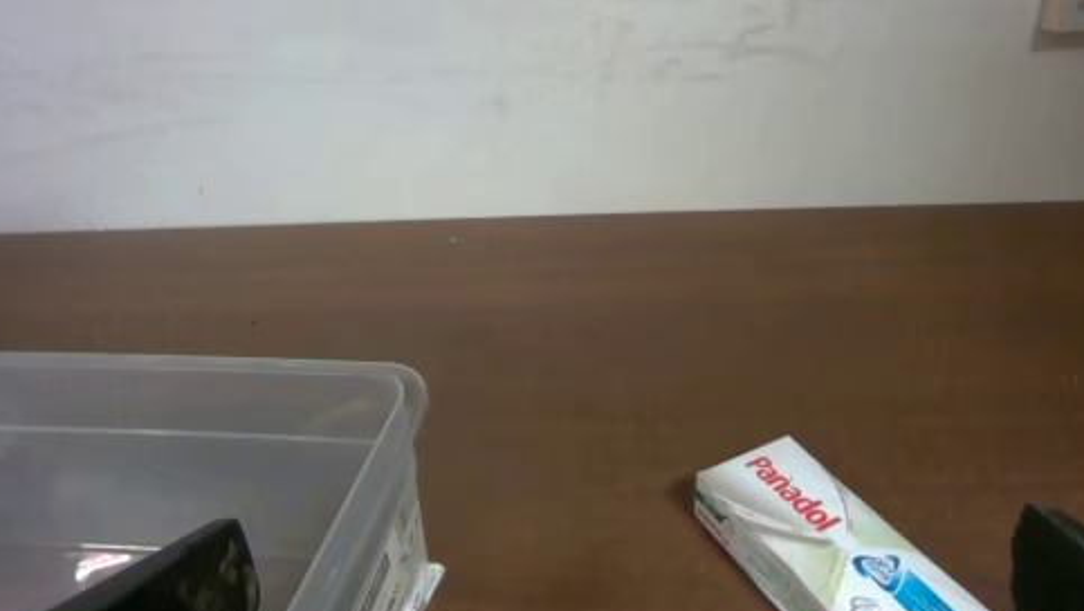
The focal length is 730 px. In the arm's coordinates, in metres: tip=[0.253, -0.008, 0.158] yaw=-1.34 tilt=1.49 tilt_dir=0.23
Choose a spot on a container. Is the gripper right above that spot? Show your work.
Container: pixel (75, 454)
Where the gripper would land: below the image
Gap right in the image ~ -0.218 m
Gap up in the image ~ 0.155 m
Image right, in the arm's axes = (cos(yaw), sin(yaw)) = (cos(-1.34), sin(-1.34)) = (0.229, -0.973)
Image up, in the arm's axes = (-sin(yaw), cos(yaw)) = (0.973, 0.229)
Move = gap right * image right + gap up * image up = -0.218 * (0.229, -0.973) + 0.155 * (0.973, 0.229) = (0.101, 0.248) m
Target = tip + move = (0.253, -0.008) + (0.101, 0.248) = (0.354, 0.240) m
Length of the move = sqrt(0.101**2 + 0.248**2) = 0.268 m
Lined up (within 0.02 m)? 0.268 >= 0.02, so no
